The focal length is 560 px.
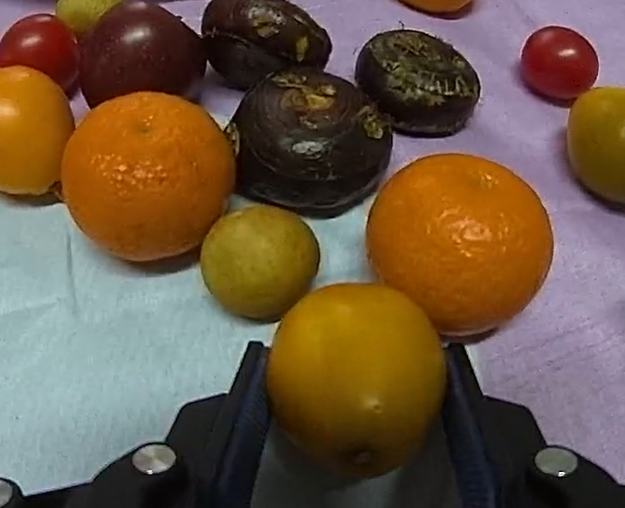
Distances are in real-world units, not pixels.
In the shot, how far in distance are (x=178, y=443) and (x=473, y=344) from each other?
0.081 meters

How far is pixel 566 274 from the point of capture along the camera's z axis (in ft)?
0.492

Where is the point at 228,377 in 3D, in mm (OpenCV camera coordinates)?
(-20, 29, 128)

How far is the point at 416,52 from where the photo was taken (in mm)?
167

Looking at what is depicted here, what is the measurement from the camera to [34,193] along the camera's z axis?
14.3 centimetres

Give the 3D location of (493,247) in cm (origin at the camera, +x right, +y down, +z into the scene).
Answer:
(3.8, -0.1, 11.4)

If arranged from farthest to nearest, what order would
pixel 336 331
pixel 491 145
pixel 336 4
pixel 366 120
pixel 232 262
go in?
pixel 336 4 → pixel 491 145 → pixel 366 120 → pixel 232 262 → pixel 336 331

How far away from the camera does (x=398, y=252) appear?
11.9 cm

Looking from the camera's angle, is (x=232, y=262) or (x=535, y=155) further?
(x=535, y=155)

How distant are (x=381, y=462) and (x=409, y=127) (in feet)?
0.351

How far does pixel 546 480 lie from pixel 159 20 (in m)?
0.148

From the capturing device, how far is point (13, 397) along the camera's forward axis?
11.8cm

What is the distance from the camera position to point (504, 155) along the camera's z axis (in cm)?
17.2

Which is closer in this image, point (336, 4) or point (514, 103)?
point (514, 103)

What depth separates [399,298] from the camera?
0.361 feet

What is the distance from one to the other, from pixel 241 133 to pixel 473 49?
11.3 centimetres

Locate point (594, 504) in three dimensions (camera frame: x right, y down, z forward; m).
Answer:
(0.038, 0.035, 0.063)

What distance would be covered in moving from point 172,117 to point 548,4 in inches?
7.51

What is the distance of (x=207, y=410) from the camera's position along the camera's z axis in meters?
0.096

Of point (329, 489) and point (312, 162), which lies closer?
point (329, 489)

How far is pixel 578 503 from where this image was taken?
0.211ft

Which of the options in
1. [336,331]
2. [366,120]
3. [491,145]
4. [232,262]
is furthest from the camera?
[491,145]

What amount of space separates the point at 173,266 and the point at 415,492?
82 mm
